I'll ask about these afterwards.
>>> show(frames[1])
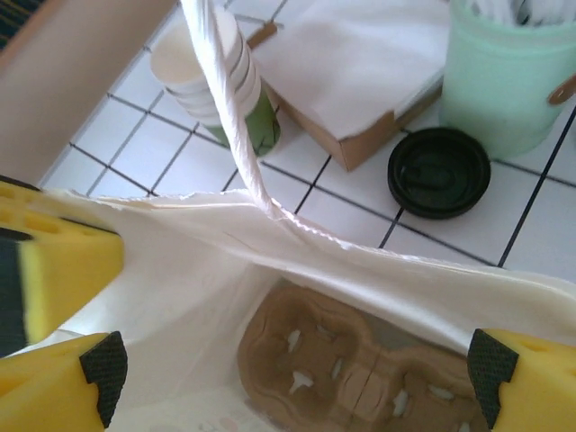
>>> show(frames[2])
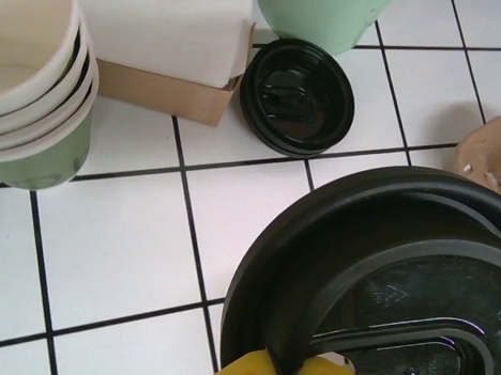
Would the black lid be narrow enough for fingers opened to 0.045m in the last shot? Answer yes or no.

no

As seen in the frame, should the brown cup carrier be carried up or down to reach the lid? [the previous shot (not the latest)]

up

